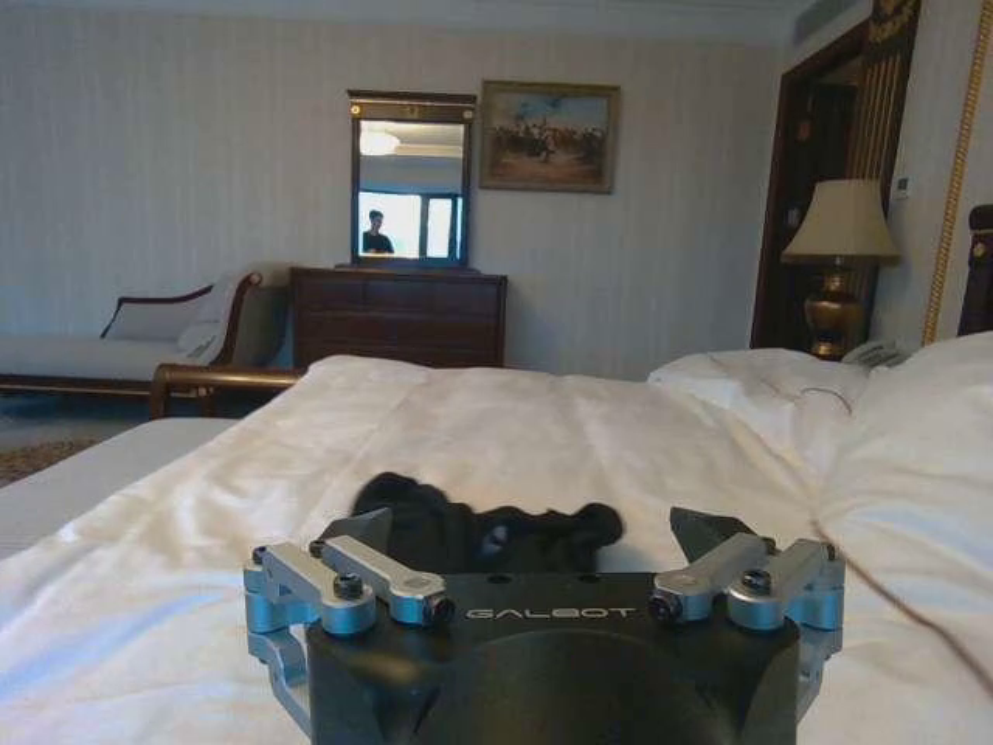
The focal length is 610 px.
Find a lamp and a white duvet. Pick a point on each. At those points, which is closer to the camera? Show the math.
Lamp: at (843, 233), depth ≈ 234.6 cm
White duvet: at (121, 612), depth ≈ 52.6 cm
Compare the depths: 52.6 < 234.6
Closer to the camera: white duvet
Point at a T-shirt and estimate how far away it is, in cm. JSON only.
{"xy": [374, 244], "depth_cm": 368.1}
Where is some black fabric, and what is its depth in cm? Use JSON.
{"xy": [439, 536], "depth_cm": 56.4}
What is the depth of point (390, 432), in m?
1.062
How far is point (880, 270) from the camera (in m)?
2.581
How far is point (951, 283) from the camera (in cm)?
216.6
